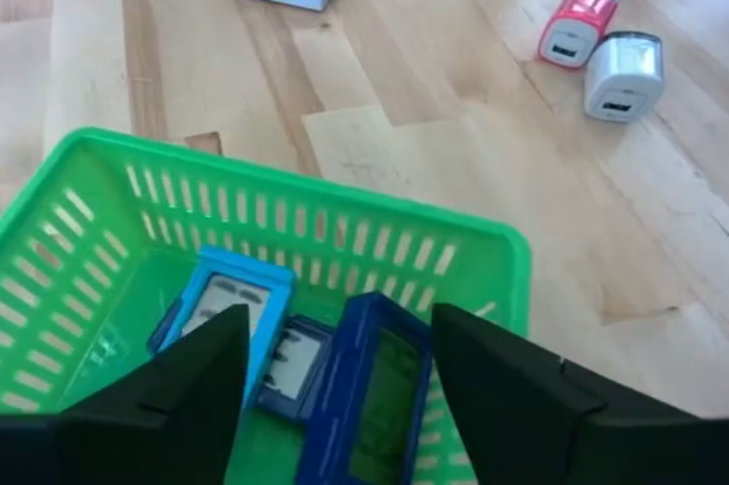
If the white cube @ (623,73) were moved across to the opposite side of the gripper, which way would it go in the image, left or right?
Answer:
Left.
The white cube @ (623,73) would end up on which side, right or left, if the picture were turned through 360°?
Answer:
Right.
